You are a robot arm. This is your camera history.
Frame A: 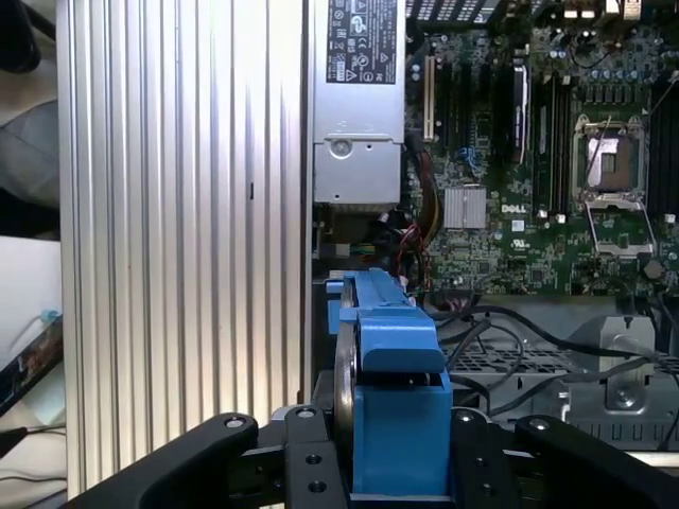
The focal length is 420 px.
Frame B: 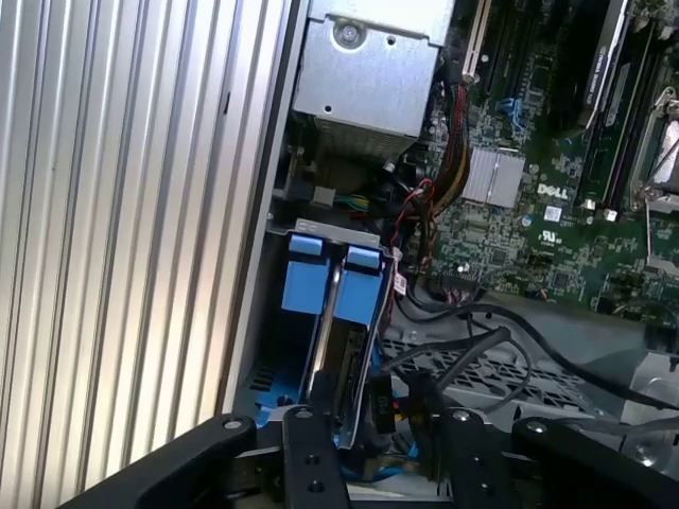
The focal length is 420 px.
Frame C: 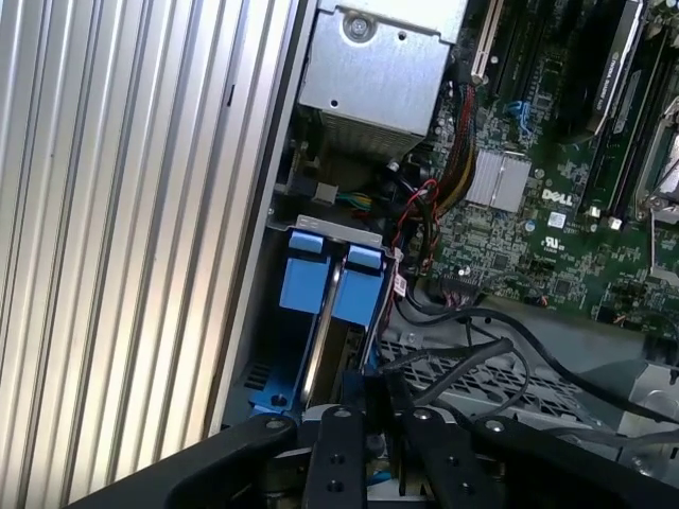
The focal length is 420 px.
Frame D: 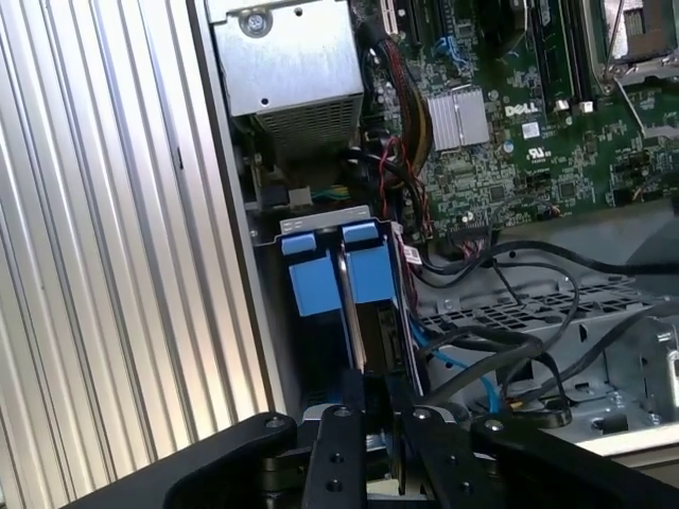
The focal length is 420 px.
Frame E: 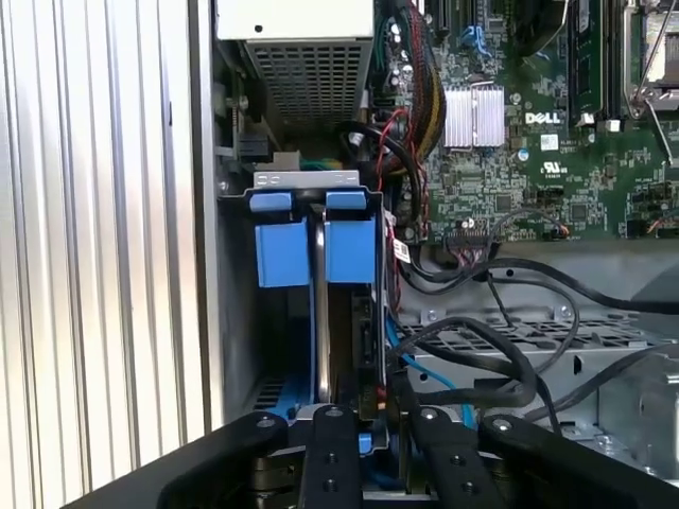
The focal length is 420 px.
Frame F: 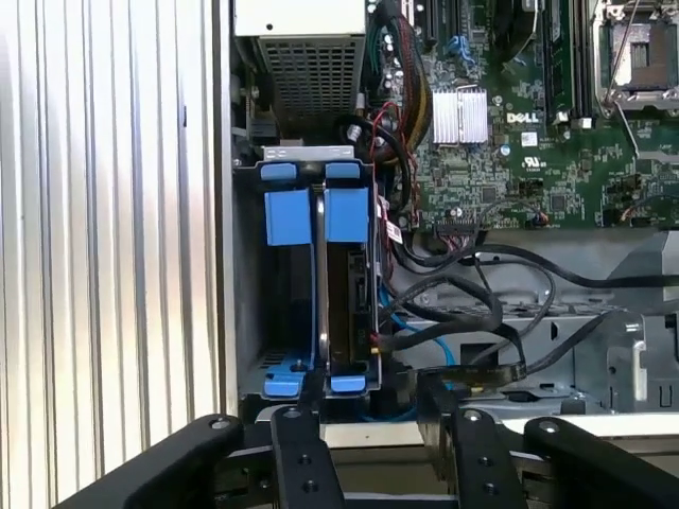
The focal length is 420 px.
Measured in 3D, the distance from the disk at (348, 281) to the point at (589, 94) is 27.7cm.
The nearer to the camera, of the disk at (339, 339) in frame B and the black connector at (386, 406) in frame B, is the black connector.
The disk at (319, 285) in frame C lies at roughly 21.7cm from the camera.
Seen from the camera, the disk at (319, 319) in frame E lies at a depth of 18.6cm.
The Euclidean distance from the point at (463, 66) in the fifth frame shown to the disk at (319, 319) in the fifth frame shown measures 23.5cm.
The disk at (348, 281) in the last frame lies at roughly 21.1cm from the camera.
